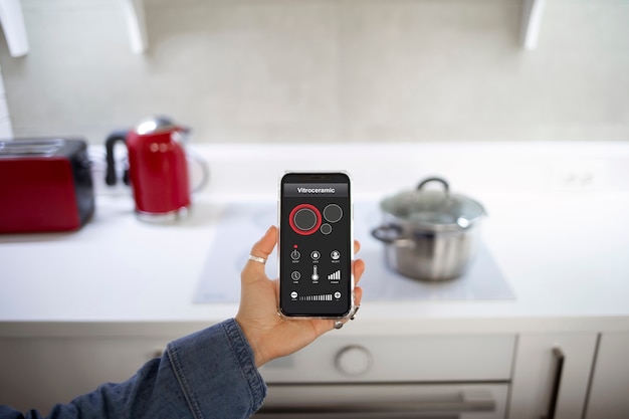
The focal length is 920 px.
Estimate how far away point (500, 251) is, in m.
1.948
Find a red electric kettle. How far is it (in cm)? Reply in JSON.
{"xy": [154, 168], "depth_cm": 204.8}
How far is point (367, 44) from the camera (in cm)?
218.1
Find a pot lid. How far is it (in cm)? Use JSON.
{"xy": [434, 207], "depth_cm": 190.4}
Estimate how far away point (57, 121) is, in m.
2.238
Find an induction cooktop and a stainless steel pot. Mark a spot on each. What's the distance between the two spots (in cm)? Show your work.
Induction cooktop: pixel (372, 253), depth ≈ 194.1 cm
Stainless steel pot: pixel (430, 231), depth ≈ 177.1 cm
Difference in the image plane ≈ 11.4 cm
Depth difference = 194.1 − 177.1 = 17.0 cm
Total distance = √(difference in the image plane² + depth difference²) = √(11.4² + 17.0²) = 20.5 cm
